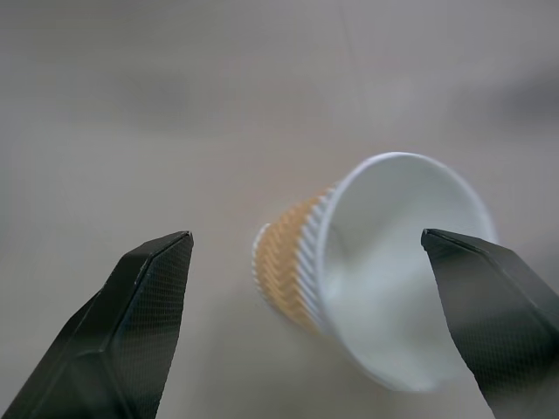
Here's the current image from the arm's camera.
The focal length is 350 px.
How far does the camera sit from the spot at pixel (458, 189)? 125 millimetres
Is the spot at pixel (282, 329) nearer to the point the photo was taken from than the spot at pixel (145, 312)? No
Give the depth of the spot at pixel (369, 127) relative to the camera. 229 millimetres
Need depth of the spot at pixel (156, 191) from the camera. 168 millimetres
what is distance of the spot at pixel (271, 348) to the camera 173 millimetres
